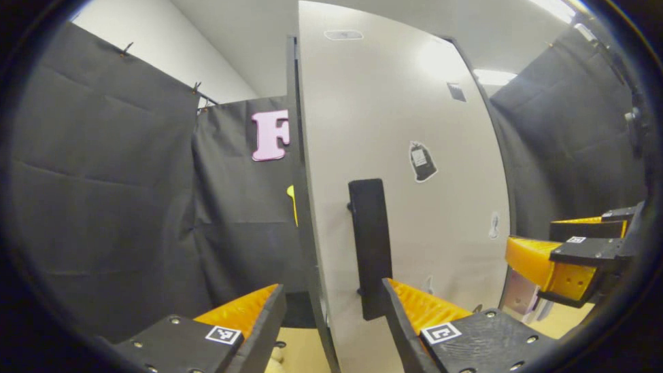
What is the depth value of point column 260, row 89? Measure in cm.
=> 259.9 centimeters
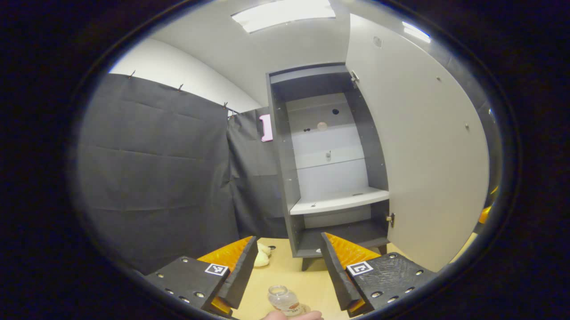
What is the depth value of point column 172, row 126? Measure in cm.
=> 78.3 centimeters
